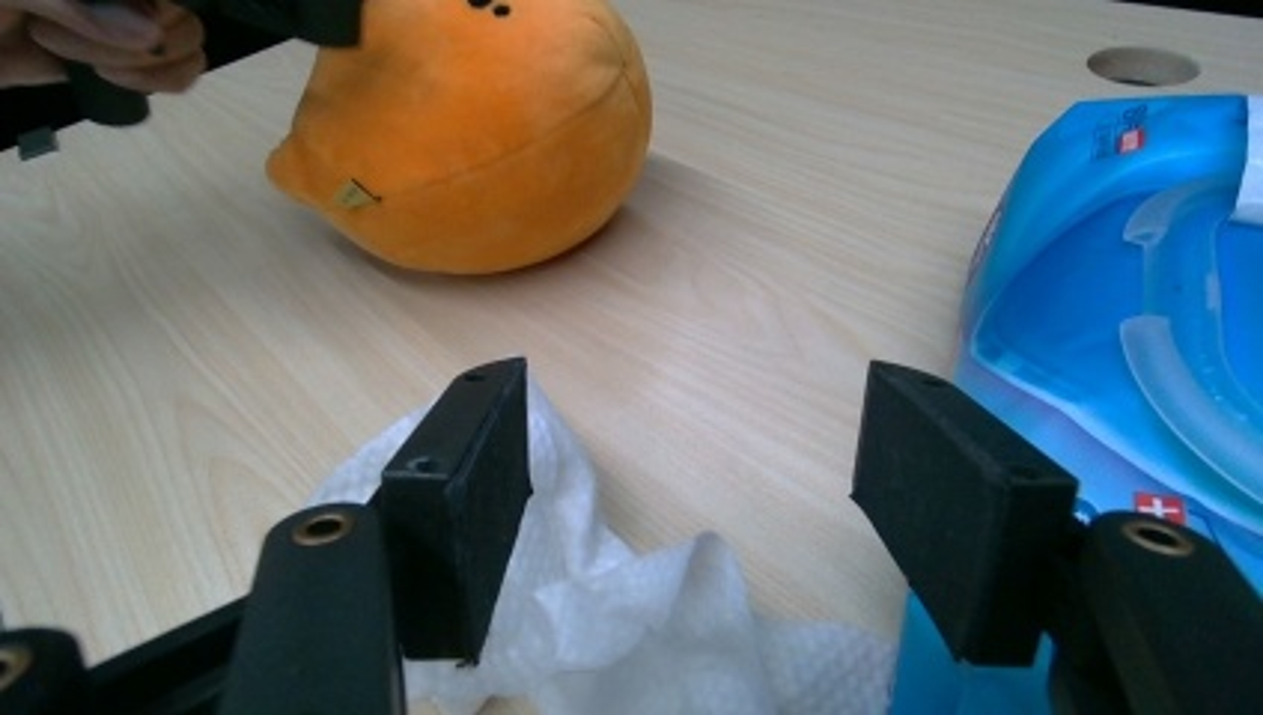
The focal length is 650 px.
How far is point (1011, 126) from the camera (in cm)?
31.4
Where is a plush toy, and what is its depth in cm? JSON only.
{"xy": [463, 150], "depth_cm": 22.2}
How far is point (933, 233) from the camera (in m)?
0.265
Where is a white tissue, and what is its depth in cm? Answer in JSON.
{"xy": [630, 633], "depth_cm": 14.6}
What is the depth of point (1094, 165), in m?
0.172
